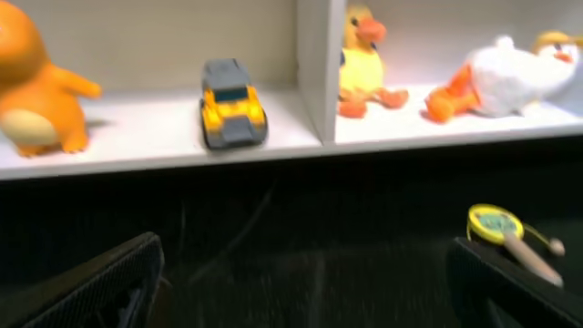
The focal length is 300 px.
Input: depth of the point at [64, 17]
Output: Around 37 cm
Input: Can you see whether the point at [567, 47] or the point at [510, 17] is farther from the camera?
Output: The point at [510, 17]
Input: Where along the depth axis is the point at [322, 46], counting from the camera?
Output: Around 27 cm
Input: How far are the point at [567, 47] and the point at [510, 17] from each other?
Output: Around 10 cm
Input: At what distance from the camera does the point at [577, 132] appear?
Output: Around 32 cm
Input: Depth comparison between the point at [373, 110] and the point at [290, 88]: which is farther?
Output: The point at [290, 88]
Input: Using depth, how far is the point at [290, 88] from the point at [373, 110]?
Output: Around 12 cm
